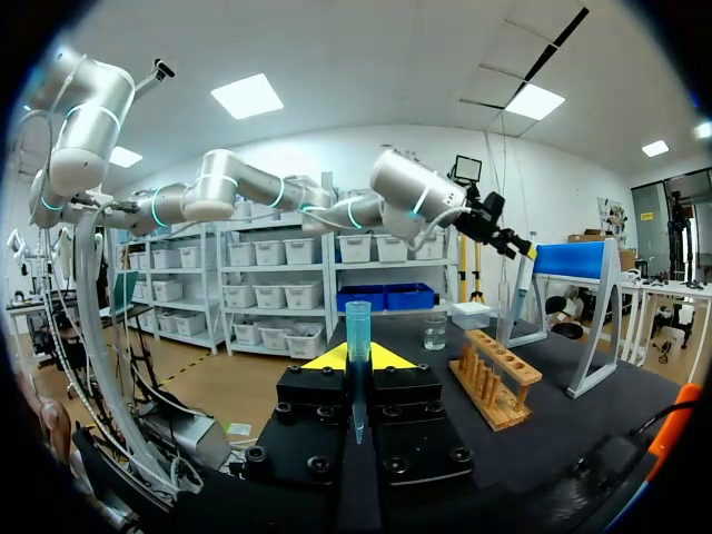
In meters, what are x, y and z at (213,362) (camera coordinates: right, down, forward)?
(-1.516, 1.054, 1.895)

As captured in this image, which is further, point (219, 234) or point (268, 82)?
point (219, 234)

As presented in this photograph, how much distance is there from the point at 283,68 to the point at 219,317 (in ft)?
8.950

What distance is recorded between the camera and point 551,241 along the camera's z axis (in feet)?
8.053

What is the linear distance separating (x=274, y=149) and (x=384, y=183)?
2.783m

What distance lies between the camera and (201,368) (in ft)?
5.618

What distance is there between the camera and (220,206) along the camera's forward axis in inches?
19.23

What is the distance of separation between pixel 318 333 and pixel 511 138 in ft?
11.469

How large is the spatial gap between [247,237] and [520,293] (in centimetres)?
278.6

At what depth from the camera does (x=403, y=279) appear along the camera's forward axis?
256.8 cm

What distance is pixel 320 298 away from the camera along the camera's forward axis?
2.313 meters

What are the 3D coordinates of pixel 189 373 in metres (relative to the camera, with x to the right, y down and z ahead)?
(-1.606, 1.069, 1.574)

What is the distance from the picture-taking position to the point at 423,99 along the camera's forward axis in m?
2.011

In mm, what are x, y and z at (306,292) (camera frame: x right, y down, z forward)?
(-488, 293, 2065)

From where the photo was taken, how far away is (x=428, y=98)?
1.983 m

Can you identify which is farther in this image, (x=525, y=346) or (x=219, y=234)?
(x=219, y=234)

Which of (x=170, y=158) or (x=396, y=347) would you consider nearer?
(x=396, y=347)

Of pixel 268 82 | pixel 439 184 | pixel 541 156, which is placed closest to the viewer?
pixel 439 184

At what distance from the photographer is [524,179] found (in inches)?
97.89

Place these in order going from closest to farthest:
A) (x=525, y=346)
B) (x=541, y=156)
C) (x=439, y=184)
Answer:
(x=439, y=184) → (x=525, y=346) → (x=541, y=156)

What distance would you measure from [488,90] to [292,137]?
2399 mm

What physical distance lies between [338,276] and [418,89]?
2181 mm

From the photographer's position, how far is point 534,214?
2.475 meters
